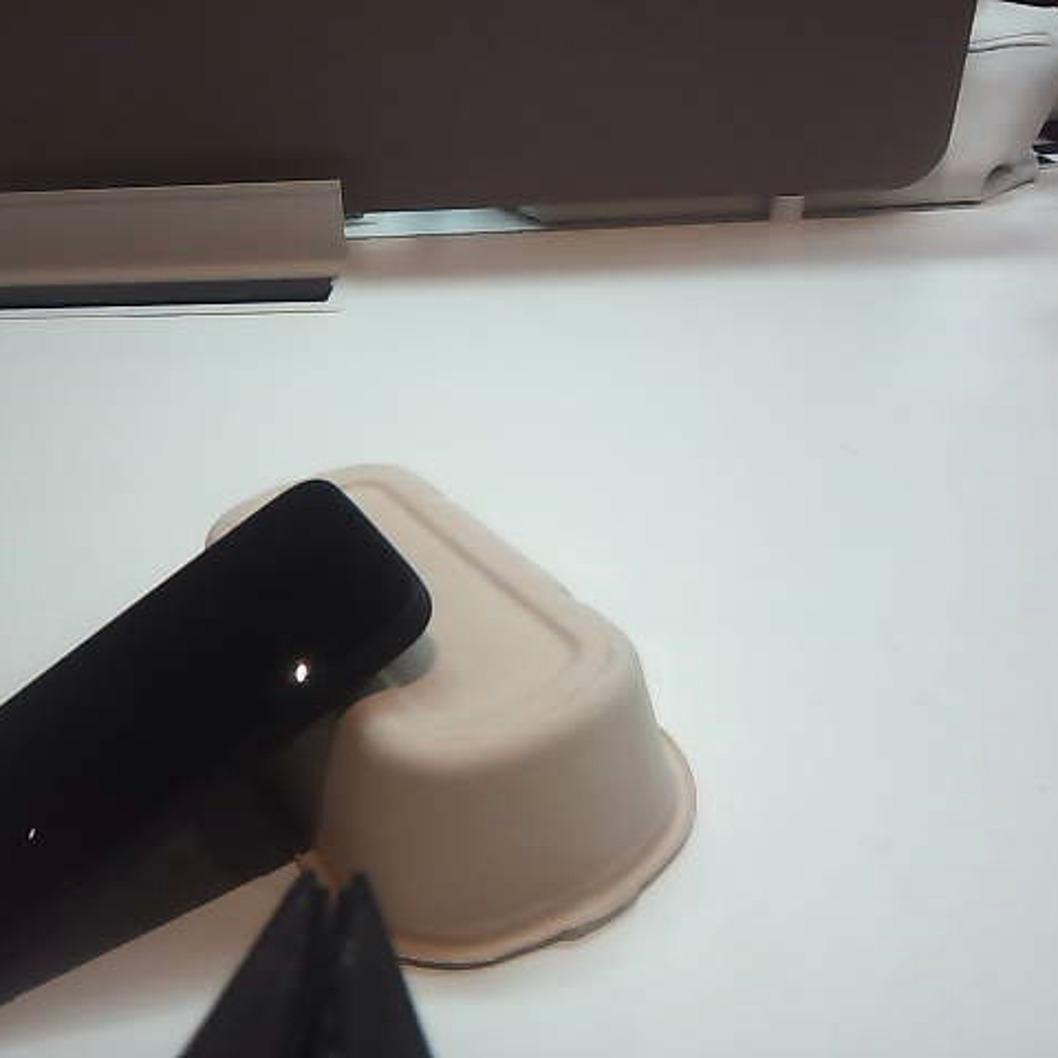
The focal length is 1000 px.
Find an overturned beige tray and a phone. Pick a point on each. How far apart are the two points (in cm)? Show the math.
Overturned beige tray: pixel (497, 748), depth: about 23.9 cm
Phone: pixel (142, 748), depth: about 25.1 cm
Offset across the image: about 8.8 cm
Depth offset = 25.1 - 23.9 = 1.2 cm
Total distance = sqrt(offset across the image^2 + depth offset^2) = sqrt(8.8^2 + 1.2^2) = 8.9 cm
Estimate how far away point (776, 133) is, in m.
0.70
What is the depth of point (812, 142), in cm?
70.2
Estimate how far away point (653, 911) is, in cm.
25.8
